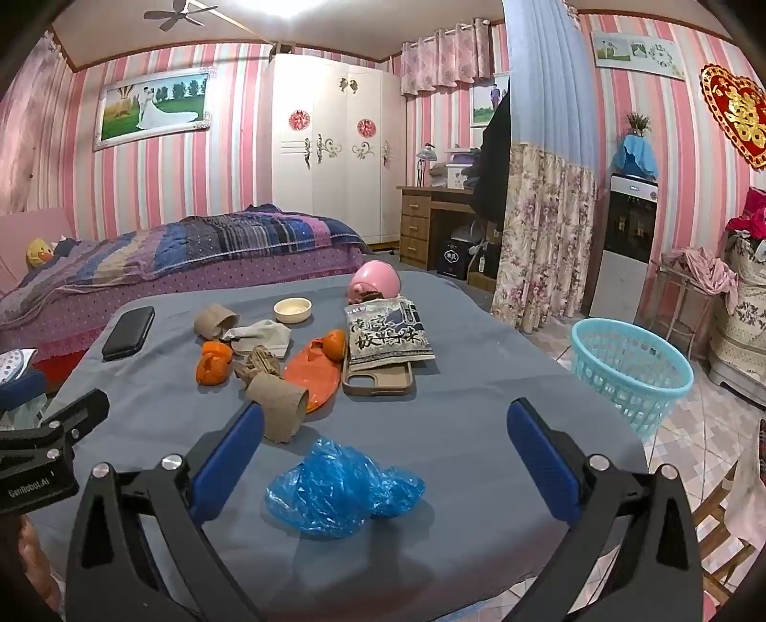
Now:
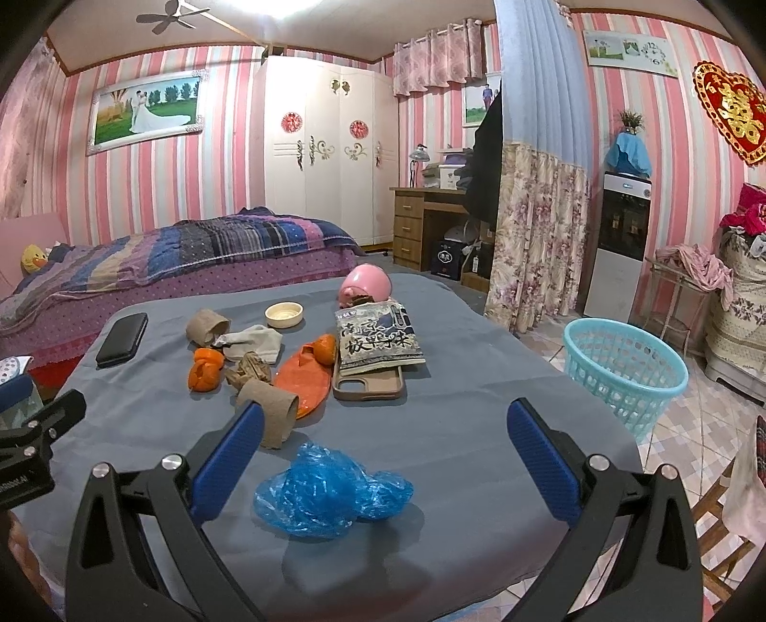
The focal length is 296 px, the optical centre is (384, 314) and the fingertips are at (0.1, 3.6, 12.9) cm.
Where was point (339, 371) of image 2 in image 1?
[348, 366]
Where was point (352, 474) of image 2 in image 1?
[366, 471]
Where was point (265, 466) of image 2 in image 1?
[274, 462]
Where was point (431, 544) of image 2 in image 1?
[437, 542]
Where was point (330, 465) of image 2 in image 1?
[346, 463]
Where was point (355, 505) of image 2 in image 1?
[369, 504]
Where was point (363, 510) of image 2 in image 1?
[375, 507]
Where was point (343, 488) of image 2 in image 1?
[360, 488]
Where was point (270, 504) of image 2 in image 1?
[283, 502]
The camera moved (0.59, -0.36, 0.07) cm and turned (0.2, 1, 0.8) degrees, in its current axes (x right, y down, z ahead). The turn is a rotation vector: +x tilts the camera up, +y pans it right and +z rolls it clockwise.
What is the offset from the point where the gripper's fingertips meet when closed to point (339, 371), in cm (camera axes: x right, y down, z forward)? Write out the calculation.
Match in image 1: (348, 366)
Lens distortion: small
Without the rotation = (348, 366) rotated by (-0.2, -1, -0.8) degrees = (343, 368)
Parallax in x = 343 − 339 = 4 px, too small to triangulate
Estimated depth ≈ 33.1 cm
Right of the camera = (x − centre x) × depth / focal length = (339 − 384) × 33.1 / 296 = -5.0 cm
Down from the camera = (y − centre y) × depth / focal length = (371 − 314) × 33.1 / 296 = 6.4 cm
Offset = (right, down, depth) − fingertips = (-5.0, 6.4, 33.1) − (0.1, 3.6, 12.9) = (-5.1, 2.8, 20.2) cm
Would the fingertips close on that exact spot? no
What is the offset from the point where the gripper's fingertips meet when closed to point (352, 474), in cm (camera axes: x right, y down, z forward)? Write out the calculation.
Match in image 1: (366, 471)
Lens distortion: large, but it mostly cancels out here
Without the rotation = (366, 471) rotated by (-0.2, -1, -0.8) degrees = (363, 473)
Parallax in x = 363 − 352 = 11 px
Pixels from centre = 363 − 384 = -21 px
Depth = (focal length × move right − pixels from centre × move ahead) / parallax = (296 × 0.59 − (-21) × 0.07) / 11 = (174.64 − (-1.47)) / 11 = 176.11 / 11 = 16.0 cm
Right of the camera ≈ -1.9 cm
Down from the camera ≈ 9.8 cm
Offset = (right, down, depth) − fingertips = (-1.9, 9.8, 16.0) − (0.1, 3.6, 12.9) = (-2.0, 6.2, 3.1) cm
Would the fingertips close on that exact spot? no
